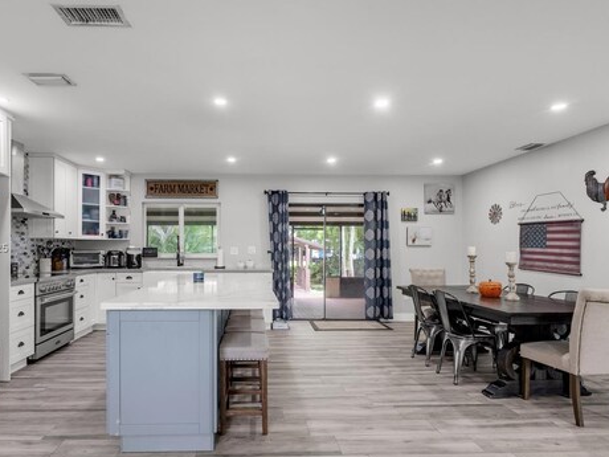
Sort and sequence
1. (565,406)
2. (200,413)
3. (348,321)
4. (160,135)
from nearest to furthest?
(200,413) → (565,406) → (160,135) → (348,321)

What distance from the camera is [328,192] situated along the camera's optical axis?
271 inches

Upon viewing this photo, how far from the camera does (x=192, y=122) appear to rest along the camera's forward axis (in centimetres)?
387

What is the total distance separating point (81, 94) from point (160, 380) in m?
2.41

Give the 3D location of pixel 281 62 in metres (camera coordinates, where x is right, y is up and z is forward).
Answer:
(-0.17, 1.12, 2.71)

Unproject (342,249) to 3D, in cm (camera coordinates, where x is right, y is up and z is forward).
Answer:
(65, -39, 713)

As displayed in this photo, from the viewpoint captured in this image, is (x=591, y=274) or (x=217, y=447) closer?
(x=217, y=447)

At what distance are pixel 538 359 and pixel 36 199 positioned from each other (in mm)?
5790

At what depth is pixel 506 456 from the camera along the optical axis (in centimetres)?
244

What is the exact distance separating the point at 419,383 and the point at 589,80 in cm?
279

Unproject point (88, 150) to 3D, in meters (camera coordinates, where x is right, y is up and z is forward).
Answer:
(-2.83, 1.02, 4.86)

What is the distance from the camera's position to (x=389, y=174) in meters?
6.89

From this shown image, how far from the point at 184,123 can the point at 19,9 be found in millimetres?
1948

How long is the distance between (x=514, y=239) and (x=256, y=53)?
15.7 feet

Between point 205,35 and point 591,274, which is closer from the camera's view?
point 205,35

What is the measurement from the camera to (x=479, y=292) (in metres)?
4.22

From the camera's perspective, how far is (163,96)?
3200mm

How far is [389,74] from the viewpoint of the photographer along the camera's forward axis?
9.85 ft

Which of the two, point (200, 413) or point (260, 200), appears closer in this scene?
point (200, 413)

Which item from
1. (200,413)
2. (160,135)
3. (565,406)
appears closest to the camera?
(200,413)

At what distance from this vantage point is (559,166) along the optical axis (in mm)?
5082

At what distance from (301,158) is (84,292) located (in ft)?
11.7

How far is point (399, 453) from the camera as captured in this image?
2.40 m
